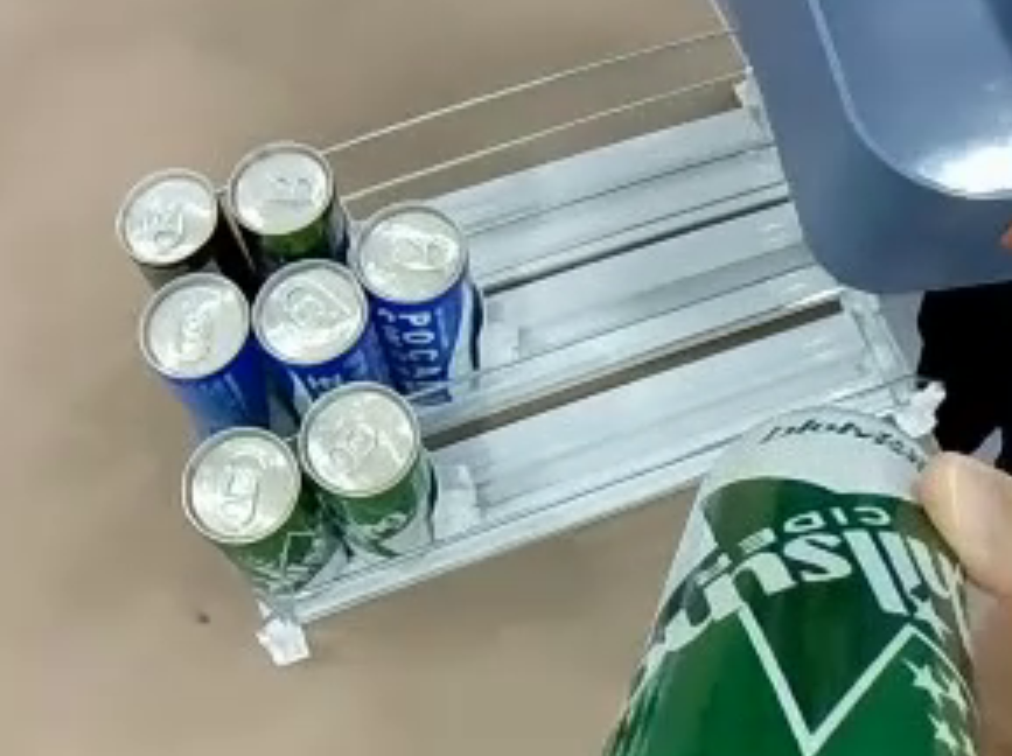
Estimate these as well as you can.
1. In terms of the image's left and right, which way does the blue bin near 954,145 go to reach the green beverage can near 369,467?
Left
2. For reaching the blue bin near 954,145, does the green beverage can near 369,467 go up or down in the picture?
Up
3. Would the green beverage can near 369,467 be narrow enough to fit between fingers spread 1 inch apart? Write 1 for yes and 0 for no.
0
